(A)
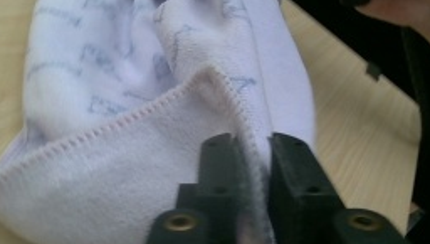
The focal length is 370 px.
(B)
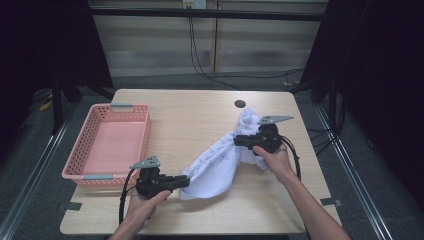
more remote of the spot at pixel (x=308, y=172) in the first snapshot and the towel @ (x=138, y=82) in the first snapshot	The towel @ (x=138, y=82) in the first snapshot.
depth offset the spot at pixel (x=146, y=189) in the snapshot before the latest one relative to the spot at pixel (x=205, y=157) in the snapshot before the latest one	0.025 metres.
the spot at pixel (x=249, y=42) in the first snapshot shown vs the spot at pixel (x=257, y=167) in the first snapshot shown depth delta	0.045 metres.
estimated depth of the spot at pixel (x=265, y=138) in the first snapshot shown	0.108 metres.
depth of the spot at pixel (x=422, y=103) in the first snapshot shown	0.435 metres.
